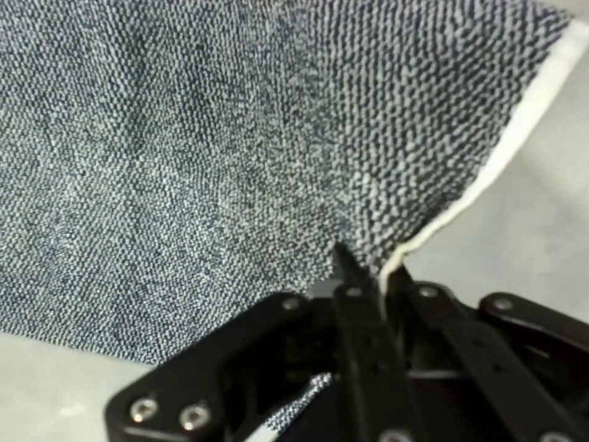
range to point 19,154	25.2 cm.
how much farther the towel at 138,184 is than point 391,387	16.5 cm.
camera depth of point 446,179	15.1 cm.
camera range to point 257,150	23.1 cm.
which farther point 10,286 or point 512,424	Point 10,286.
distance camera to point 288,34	21.0 cm.
